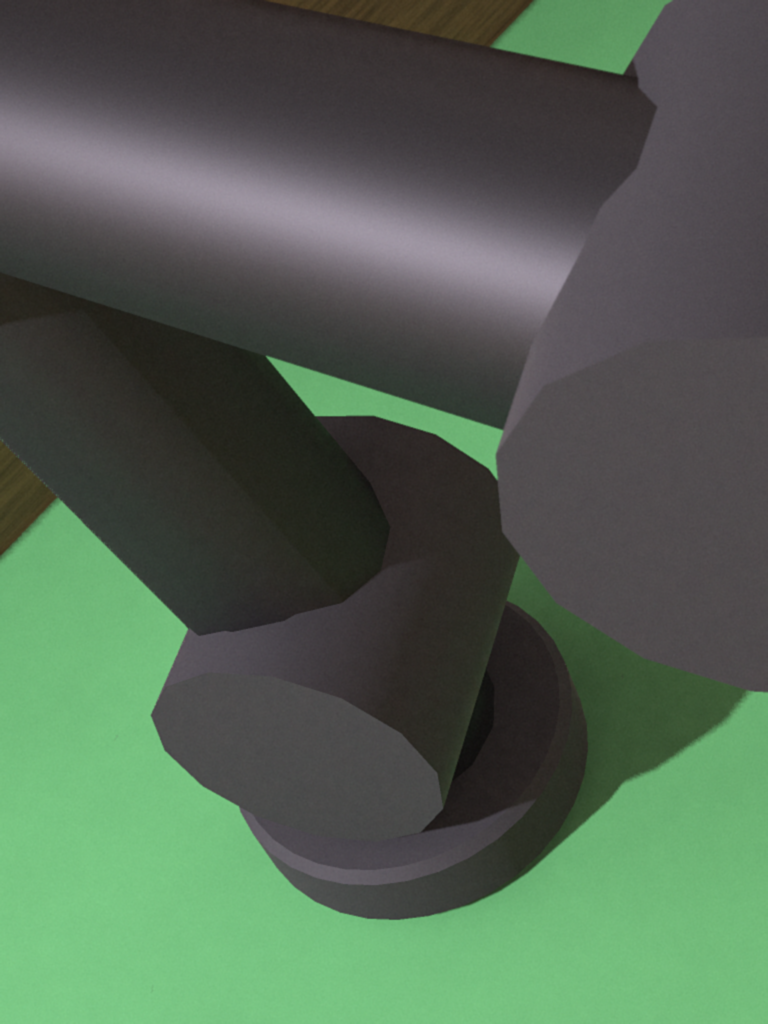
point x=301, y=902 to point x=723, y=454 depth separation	14.5 inches
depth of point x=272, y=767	24.4 inches
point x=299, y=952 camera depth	26.4 inches
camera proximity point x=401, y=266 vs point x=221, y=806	point x=401, y=266
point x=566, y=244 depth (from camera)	13.6 inches
